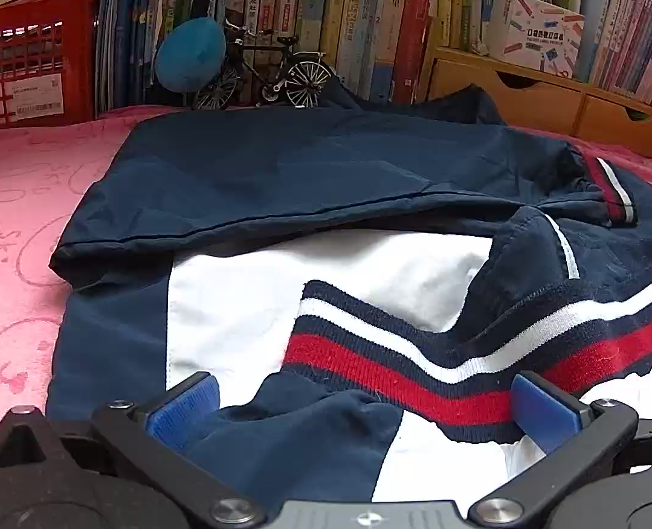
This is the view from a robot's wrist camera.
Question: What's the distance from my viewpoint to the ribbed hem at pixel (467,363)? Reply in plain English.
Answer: It's roughly 0.162 metres from the lens.

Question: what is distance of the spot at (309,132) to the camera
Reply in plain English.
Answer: Approximately 0.318 metres.

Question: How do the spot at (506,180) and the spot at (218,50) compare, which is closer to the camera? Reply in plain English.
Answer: The nearer one is the spot at (506,180).

